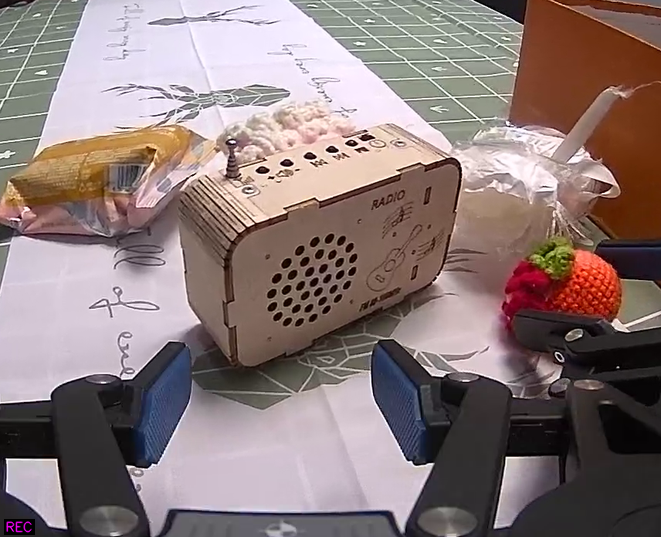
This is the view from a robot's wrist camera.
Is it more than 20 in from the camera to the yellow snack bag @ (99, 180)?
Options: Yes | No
No
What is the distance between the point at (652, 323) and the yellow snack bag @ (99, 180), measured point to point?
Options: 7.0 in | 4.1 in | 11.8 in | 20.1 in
11.8 in
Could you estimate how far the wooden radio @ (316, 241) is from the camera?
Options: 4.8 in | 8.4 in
8.4 in
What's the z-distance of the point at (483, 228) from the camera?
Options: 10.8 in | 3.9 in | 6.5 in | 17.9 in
10.8 in
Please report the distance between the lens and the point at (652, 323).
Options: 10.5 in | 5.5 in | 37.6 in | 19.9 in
10.5 in
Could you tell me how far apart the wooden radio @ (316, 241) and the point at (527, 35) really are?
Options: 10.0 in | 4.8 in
10.0 in
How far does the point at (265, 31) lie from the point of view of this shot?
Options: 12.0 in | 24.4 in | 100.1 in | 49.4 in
24.4 in
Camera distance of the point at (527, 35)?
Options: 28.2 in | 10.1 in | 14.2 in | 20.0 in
14.2 in
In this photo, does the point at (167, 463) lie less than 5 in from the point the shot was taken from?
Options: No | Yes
No
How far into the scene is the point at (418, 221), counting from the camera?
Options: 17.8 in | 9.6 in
9.6 in
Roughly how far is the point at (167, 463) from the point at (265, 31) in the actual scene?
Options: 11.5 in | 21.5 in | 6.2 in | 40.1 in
21.5 in
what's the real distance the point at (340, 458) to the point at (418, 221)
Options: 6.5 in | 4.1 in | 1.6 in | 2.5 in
4.1 in
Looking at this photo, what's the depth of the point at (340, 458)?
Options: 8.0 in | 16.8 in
8.0 in
